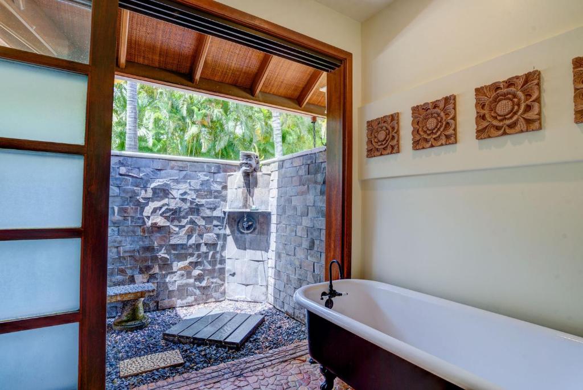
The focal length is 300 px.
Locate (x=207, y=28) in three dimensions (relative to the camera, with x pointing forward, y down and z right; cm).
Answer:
(199, -111, -56)

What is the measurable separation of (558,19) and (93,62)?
7.54 ft

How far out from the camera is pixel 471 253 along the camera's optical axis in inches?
69.8

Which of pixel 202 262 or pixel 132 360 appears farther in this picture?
pixel 202 262

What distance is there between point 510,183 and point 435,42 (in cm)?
106

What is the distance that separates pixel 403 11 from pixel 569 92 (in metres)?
1.31

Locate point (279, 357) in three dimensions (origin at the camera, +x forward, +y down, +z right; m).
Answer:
(2.45, 1.33, -0.10)

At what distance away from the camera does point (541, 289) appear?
4.88 feet

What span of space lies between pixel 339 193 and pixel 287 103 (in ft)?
5.22

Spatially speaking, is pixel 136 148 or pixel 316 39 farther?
pixel 136 148

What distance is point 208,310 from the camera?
3.76m

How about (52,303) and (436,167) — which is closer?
(52,303)

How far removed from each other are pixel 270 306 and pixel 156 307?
140cm

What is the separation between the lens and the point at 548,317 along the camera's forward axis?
1.46 meters

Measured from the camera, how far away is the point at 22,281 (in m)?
1.33

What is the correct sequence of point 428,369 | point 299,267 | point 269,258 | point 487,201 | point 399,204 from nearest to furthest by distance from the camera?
point 428,369, point 487,201, point 399,204, point 299,267, point 269,258

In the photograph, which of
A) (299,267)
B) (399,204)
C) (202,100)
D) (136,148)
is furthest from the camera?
(202,100)

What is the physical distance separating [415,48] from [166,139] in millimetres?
9996

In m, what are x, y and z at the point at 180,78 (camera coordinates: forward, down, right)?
(2.87, -1.12, -1.06)

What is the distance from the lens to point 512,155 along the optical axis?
156cm

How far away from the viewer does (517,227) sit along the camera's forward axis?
1.58 meters

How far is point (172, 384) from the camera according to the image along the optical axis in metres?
2.10

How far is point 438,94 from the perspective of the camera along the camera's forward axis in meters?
1.94
